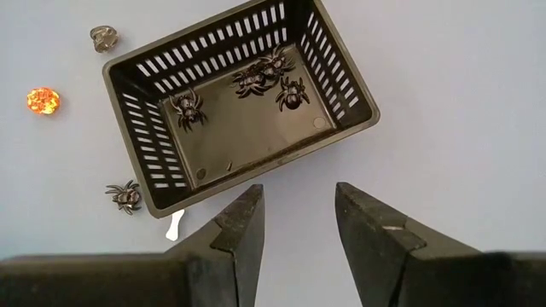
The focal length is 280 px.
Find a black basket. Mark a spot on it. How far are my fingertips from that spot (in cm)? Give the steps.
Where the fingertips would meet: pixel (298, 200), depth ~ 10.9 cm
Black basket: pixel (207, 51), depth ~ 20.9 cm
Ahead = object depth - fingertip depth = 20.9 - 10.9 = 10.0 cm
Right of the fingertips ~ -5.9 cm
Down from the fingertips ~ -9.5 cm
Straight-line distance = sqrt(ahead**2 + right**2 + down**2) = sqrt(10.0**2 + (-5.9)**2 + (-9.5)**2) = 15.0 cm
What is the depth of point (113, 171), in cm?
23.3
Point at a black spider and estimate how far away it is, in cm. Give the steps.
Position in the image: (188, 103)
Opposite edges: (177, 114), (202, 105)
Size in pixels = sqrt((202 - 177)**2 + (114 - 105)**2) = 27 px
True size ~ 2.2 cm
Depth = focal length * true size / size in pixels = 280 * 2.2 / 27 = 22.8 cm
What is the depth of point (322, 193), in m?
0.219
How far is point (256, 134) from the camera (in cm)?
22.8
